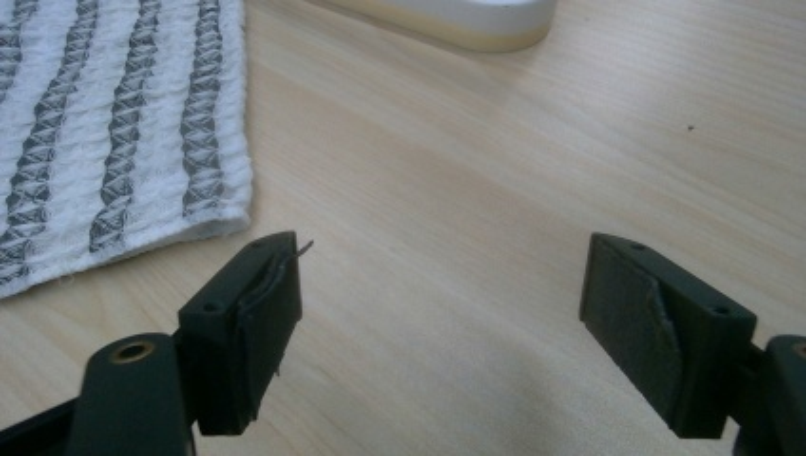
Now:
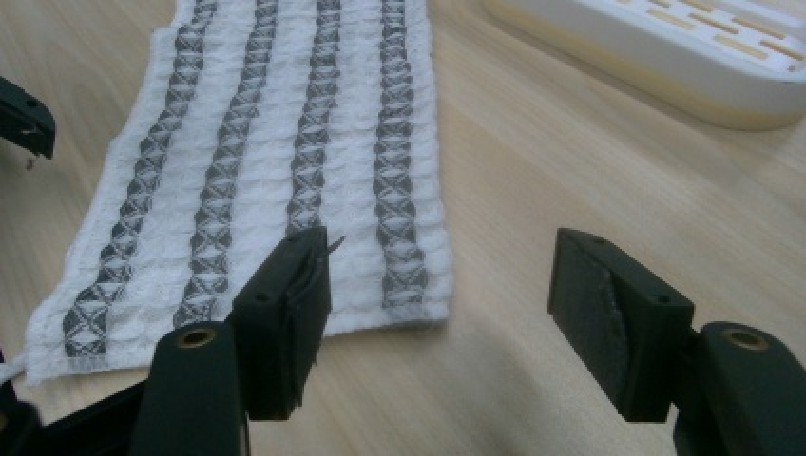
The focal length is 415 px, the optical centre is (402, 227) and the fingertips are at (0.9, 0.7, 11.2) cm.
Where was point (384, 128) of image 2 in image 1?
[196, 86]
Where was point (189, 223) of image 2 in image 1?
[5, 186]
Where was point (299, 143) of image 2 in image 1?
[116, 109]
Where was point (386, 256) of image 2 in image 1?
[192, 180]
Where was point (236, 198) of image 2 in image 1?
[55, 160]
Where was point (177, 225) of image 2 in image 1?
out of view
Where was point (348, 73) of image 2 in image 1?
[165, 48]
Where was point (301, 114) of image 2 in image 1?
[117, 85]
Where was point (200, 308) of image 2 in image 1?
[15, 251]
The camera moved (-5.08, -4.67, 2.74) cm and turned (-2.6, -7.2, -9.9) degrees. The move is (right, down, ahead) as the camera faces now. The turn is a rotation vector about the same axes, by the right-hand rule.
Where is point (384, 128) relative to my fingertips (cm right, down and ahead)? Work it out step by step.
Same point in image 1: (196, 86)
Lens distortion: small
Without the rotation = (196, 86) rotated by (2.6, 7.2, 9.9) degrees = (282, 44)
Shift in x = 282 - 384 = -102 px
Pixels from centre = 282 - 402 = -120 px
Depth = (focal length · move right - pixels from centre · move ahead) / shift = (415 · (-5.08) - (-120) · 2.74) / (-102) = (-2108.2 - (-328.8)) / (-102) = -1779.4 / (-102) = 17.4 cm
Right of the camera = (x - centre x) · depth / focal length = (384 - 402) · 17.4 / 415 = -0.8 cm
Down from the camera = (y - centre y) · depth / focal length = (128 - 227) · 17.4 / 415 = -4.2 cm
Offset = (right, down, depth) - fingertips = (-0.8, -4.2, 17.4) - (0.9, 0.7, 11.2) = (-1.7, -4.9, 6.2) cm
Would the fingertips close on that exact spot? no
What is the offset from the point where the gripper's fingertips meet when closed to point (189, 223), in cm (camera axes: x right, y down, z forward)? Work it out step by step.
Same point in image 1: (5, 186)
Lens distortion: small
Without the rotation = (5, 186) rotated by (2.6, 7.2, 9.9) degrees = (104, 115)
Shift in y = 115 - 223 = -108 px
Pixels from centre = 115 - 227 = -112 px
Depth = (focal length · move down - pixels from centre · move ahead) / shift = (415 · (-4.67) - (-112) · 2.74) / (-108) = (-1938.05 - (-306.88)) / (-108) = -1631.17 / (-108) = 15.1 cm
Right of the camera = (x - centre x) · depth / focal length = (189 - 402) · 15.1 / 415 = -7.8 cm
Down from the camera = (y - centre y) · depth / focal length = (223 - 227) · 15.1 / 415 = -0.1 cm
Offset = (right, down, depth) - fingertips = (-7.8, -0.1, 15.1) - (0.9, 0.7, 11.2) = (-8.7, -0.8, 3.9) cm
Would the fingertips close on that exact spot? no
